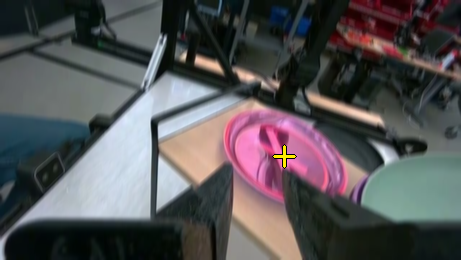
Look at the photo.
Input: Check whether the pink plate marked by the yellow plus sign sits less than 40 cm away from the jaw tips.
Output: yes
